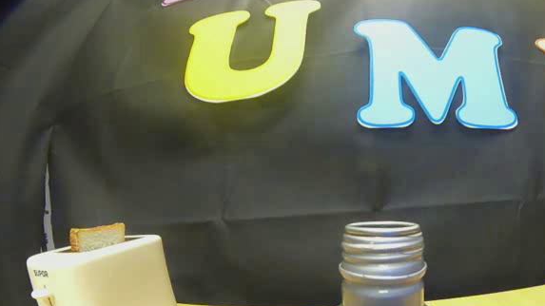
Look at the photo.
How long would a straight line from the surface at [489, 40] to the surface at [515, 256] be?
Approximately 558 mm.

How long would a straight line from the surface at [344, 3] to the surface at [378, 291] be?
Approximately 736 mm.

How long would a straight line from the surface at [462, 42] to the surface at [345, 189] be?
Approximately 455 mm.

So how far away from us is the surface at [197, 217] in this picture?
Approximately 592 mm.

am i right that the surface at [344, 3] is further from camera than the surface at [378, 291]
Yes.

